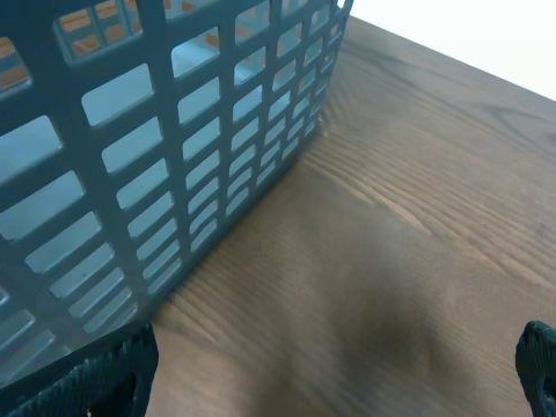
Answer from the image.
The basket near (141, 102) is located 10.5 centimetres from the end effector's fingertips.
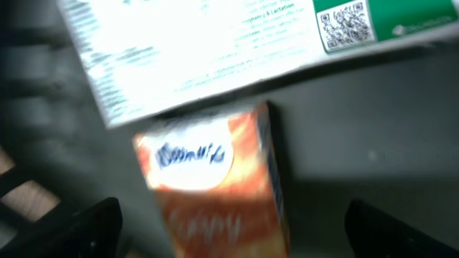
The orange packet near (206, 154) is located 2.7 centimetres from the end effector's fingertips.
